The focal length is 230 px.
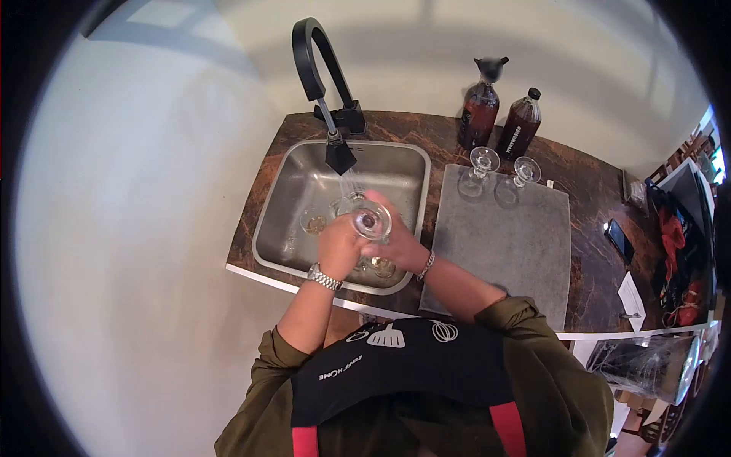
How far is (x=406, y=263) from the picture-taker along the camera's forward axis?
1.188 ft

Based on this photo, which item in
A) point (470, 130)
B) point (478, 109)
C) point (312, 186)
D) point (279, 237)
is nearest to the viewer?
point (478, 109)

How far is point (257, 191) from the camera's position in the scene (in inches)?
26.85

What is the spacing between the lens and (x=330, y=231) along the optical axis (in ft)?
1.24

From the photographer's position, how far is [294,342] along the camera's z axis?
0.33 metres

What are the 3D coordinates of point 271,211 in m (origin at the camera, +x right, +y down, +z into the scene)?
(-0.327, -0.081, 0.687)

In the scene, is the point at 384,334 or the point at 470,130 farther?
the point at 470,130

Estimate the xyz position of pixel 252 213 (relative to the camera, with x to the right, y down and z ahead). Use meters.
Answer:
(-0.383, -0.075, 0.657)

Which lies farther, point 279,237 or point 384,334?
point 279,237

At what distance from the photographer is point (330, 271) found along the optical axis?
36.6 centimetres

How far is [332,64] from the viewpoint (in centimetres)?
42.3

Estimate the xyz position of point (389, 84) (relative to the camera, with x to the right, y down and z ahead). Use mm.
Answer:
(41, -438, 565)

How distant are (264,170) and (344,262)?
0.54 meters

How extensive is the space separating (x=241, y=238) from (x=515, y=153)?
84.5cm

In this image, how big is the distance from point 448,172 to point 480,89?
0.24 metres

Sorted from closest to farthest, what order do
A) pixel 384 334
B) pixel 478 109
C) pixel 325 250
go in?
pixel 384 334, pixel 325 250, pixel 478 109

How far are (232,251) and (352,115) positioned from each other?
0.57 meters

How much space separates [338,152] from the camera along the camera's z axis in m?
0.44

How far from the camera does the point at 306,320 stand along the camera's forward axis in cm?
33.6

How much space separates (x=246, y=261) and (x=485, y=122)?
0.77m

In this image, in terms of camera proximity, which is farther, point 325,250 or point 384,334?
point 325,250

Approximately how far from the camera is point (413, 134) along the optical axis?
2.130 ft

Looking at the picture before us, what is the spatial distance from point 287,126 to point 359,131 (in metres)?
0.30
